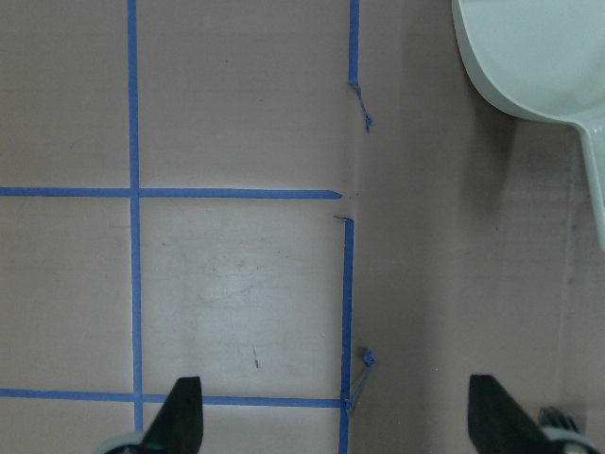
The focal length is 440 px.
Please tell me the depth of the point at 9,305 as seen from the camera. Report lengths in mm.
About 509 millimeters from the camera.
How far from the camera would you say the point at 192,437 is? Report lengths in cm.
About 13.4 centimeters.
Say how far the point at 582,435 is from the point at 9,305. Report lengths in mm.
Close to 677 millimeters.
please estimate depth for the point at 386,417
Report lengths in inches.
19.8 inches from the camera.
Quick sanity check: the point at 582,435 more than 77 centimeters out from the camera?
no
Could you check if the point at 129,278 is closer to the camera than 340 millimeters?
no
